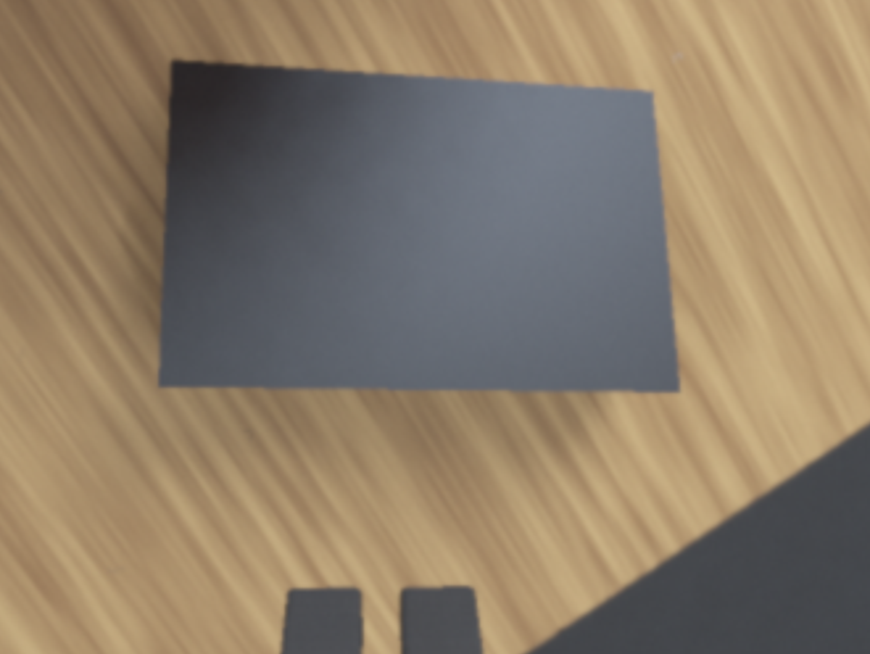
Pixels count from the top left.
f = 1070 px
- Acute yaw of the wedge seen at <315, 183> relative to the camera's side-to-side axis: 4°
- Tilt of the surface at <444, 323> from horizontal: 24°
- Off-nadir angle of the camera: 18°
